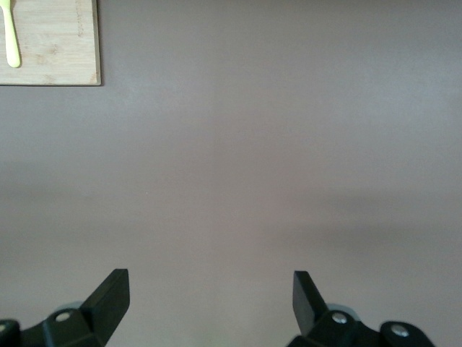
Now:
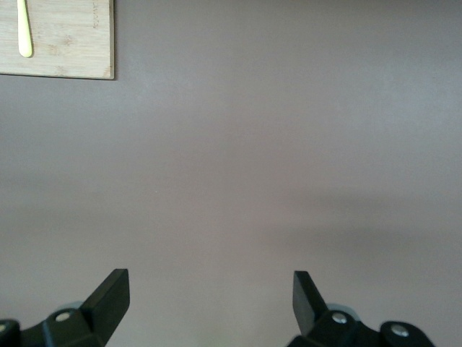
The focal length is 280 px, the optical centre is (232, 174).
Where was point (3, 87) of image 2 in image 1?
out of view
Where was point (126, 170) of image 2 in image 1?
[117, 173]
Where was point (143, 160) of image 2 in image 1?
[133, 163]
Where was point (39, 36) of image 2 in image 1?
[26, 46]
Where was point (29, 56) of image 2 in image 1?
[18, 66]
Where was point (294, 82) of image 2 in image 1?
[276, 80]
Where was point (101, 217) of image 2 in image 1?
[95, 220]
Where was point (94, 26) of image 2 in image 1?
[79, 34]
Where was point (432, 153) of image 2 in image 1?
[414, 143]
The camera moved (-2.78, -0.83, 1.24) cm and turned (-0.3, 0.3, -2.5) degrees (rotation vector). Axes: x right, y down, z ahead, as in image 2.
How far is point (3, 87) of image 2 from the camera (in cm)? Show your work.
Same point in image 1: out of view, so can't triangulate
Depth by eye ≈ 55.5 cm
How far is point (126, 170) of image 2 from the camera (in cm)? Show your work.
Same point in image 1: (117, 173)
Lens distortion: small
With the camera's turn undone = (117, 173) rotated by (0.3, -0.3, 2.5) degrees = (115, 166)
Disparity in x = 115 - 126 = -11 px
Pixels from centre = 115 - 232 = -117 px
Depth = (focal length * move right - pixels from centre * move ahead) / disparity = (280 * (-2.78) - (-117) * 1.24) / (-11) = (-778.4 - (-145.08)) / (-11) = -633.32 / (-11) = 57.6 cm
